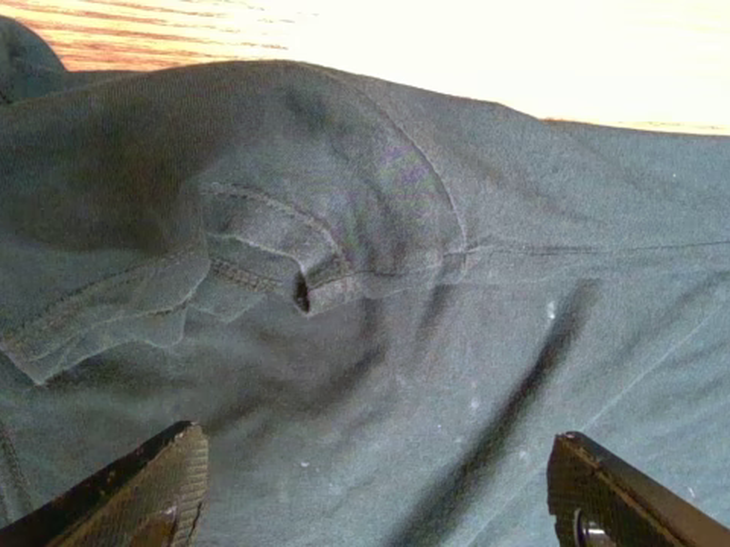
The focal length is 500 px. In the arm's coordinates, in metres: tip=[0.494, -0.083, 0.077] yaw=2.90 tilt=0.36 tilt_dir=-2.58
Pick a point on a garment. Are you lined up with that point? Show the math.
Garment: pixel (327, 260)
Where the gripper would land: (319, 324)
Gap right in the image: about 0.003 m
Gap up in the image: about 0.024 m
Image right, in the arm's axes = (cos(yaw), sin(yaw)) = (cos(2.90), sin(2.90)) = (-0.971, 0.239)
Image up, in the arm's axes = (-sin(yaw), cos(yaw)) = (-0.239, -0.971)
Move = gap right * image right + gap up * image up = 0.003 * (-0.971, 0.239) + 0.024 * (-0.239, -0.971) = (-0.009, -0.023) m
Goal = tip + move = (0.494, -0.083) + (-0.009, -0.023) = (0.485, -0.106) m
Length of the move = sqrt((-0.009)^2 + (-0.023)^2) = 0.025 m
Lined up (within 0.02 m)? 0.025 >= 0.02, so no
